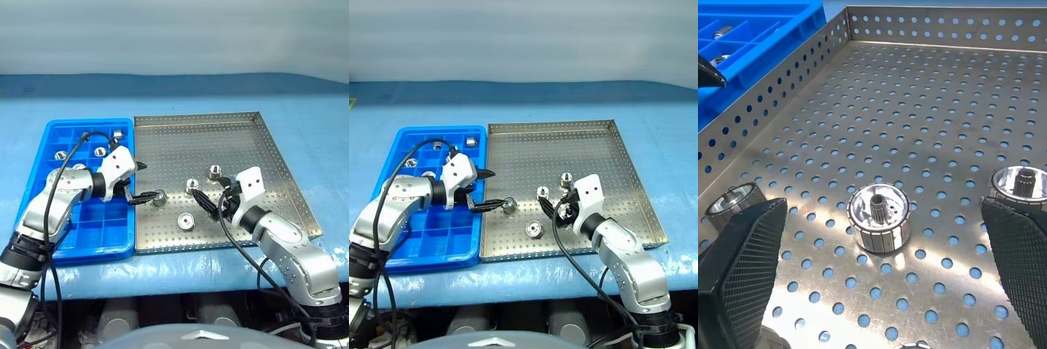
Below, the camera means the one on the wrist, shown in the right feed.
[request] How far apart are the roller at (878, 216) and the surface at (792, 211) in real space, point to point?
[reply] about 77 millimeters
[request] How far is the roller at (878, 216) from me, looking through this camera?
[reply] about 176 millimeters
[request] Please report the distance between the lens and the surface at (790, 76).
[reply] about 313 millimeters
[request] Next: the surface at (792, 211) or the surface at (887, 15), which is closer to the camera?
[reply] the surface at (792, 211)
